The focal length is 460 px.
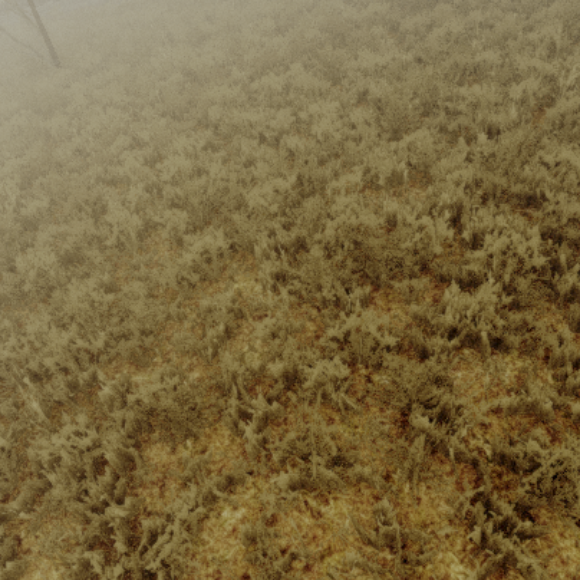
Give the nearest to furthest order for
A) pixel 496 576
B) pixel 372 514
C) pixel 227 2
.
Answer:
1. pixel 496 576
2. pixel 372 514
3. pixel 227 2

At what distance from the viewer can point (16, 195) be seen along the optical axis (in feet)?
23.7

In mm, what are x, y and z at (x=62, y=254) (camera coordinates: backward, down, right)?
(-6146, -506, -3257)

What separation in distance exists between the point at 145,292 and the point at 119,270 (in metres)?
1.04

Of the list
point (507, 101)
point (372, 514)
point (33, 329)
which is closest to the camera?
point (372, 514)

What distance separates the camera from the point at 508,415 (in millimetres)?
4112

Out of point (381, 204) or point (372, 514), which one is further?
point (381, 204)

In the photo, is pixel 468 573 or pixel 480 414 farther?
pixel 480 414

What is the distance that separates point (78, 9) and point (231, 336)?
1910 centimetres

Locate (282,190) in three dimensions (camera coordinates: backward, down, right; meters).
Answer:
(-5.99, -1.32, -0.13)

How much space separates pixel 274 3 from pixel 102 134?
6.60m

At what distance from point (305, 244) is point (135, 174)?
3.47 metres

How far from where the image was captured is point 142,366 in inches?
193

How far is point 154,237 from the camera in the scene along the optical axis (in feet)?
21.3

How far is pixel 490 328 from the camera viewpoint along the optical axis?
14.3 ft

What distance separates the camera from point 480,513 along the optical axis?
3331mm

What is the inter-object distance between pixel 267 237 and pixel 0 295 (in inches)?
146

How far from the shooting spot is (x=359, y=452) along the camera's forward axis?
367 centimetres

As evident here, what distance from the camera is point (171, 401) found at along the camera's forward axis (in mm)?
3749

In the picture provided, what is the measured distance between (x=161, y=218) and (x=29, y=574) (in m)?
4.08

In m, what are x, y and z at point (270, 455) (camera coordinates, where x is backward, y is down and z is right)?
(-4.10, 1.42, -0.20)

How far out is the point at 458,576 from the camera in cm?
341

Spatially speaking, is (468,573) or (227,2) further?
(227,2)
